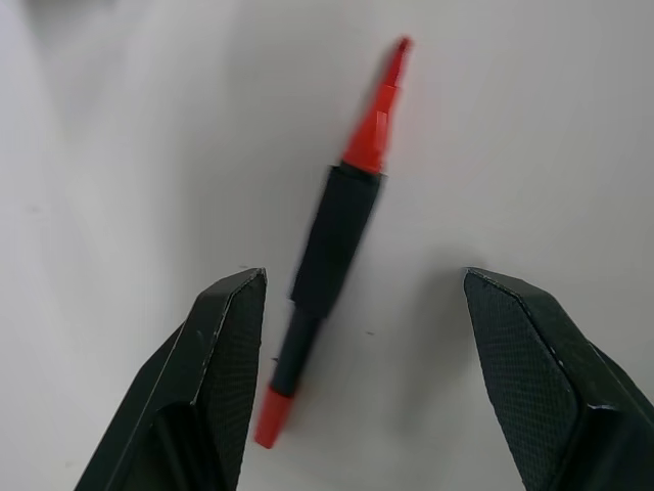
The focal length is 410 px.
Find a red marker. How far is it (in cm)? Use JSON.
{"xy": [355, 179], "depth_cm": 9.6}
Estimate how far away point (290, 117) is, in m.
0.101
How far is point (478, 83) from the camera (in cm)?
8.3
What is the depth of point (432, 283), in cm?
10.2
